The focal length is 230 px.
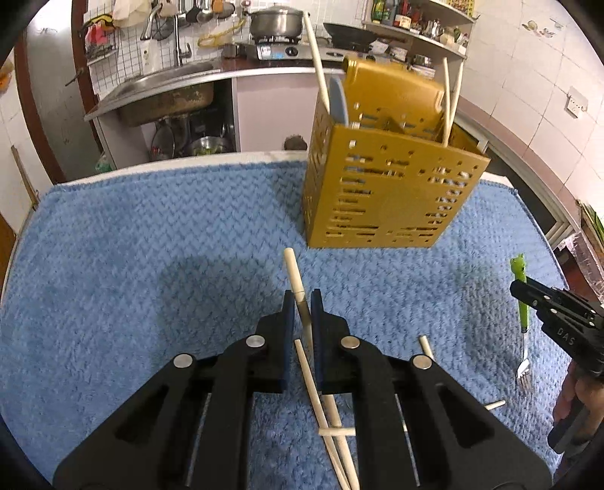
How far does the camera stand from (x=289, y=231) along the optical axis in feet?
0.789

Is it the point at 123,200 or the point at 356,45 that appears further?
the point at 356,45

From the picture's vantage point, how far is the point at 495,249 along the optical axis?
262 mm

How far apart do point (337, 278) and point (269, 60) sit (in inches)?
38.44

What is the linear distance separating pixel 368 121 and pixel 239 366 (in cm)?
22.2

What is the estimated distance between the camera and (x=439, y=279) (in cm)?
22.2

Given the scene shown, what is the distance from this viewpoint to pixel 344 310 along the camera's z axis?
19.4 cm

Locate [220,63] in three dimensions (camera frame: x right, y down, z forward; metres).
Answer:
(-0.378, -0.824, 0.805)

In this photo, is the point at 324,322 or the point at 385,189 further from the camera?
the point at 385,189

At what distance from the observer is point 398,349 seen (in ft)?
0.573

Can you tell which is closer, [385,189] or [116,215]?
[385,189]

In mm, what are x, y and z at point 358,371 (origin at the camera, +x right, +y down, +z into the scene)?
(17, 40, 61)

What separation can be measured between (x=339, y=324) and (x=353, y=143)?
11.4cm

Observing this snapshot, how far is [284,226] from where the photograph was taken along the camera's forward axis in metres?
0.244

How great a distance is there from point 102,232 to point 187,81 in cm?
72.0

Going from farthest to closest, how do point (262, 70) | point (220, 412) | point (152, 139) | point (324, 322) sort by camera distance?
point (152, 139) → point (262, 70) → point (324, 322) → point (220, 412)

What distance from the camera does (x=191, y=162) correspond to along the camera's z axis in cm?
30.1

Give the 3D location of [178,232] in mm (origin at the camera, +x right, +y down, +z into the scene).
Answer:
(-131, -8, 225)

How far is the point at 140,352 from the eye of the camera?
0.480 feet

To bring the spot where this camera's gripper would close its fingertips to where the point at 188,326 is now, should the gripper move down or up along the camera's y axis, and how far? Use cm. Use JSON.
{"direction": "down", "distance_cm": 3.7}

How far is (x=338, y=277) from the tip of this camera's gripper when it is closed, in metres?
0.090

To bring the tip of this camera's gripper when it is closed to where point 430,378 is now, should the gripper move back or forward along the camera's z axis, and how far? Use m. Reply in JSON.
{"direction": "back", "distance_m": 0.079}

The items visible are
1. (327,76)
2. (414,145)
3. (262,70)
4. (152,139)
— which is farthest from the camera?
(152,139)

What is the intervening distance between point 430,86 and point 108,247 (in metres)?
0.385

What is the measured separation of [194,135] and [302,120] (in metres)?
0.628

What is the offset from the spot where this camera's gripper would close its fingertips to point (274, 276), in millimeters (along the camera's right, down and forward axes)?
(-24, -2, 78)

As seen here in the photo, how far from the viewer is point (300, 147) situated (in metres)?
1.164
